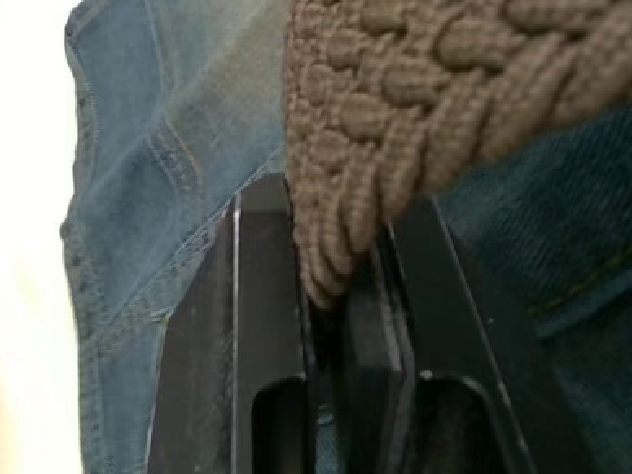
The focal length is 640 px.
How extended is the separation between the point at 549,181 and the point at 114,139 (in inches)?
7.96

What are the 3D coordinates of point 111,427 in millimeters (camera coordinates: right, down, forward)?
(-63, 59, 197)

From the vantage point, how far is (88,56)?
0.33 metres

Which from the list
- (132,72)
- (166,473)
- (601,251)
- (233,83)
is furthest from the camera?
(132,72)

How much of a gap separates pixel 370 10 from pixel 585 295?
0.181 ft

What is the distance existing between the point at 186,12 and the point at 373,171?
227mm

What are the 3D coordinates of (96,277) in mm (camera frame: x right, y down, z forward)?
(-80, 15, 228)

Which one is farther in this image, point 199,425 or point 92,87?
point 92,87

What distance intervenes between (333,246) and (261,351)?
1.2 cm

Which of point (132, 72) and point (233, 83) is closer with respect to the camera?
point (233, 83)

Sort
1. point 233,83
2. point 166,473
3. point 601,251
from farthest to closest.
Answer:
point 233,83, point 601,251, point 166,473

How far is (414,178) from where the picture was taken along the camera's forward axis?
0.06m

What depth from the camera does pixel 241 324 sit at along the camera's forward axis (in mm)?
63

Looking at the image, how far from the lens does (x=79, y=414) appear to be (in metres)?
0.21

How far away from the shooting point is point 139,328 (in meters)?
0.20

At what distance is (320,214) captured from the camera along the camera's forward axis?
6.5 cm

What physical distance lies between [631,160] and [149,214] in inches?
6.17

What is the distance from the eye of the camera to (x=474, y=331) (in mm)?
64

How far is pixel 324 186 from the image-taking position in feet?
0.21

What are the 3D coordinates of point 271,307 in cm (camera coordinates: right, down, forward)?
(-0.5, 0.7, 6.5)

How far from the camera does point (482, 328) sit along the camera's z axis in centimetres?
6.5

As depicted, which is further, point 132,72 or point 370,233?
point 132,72

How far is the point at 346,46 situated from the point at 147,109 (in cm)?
19.4
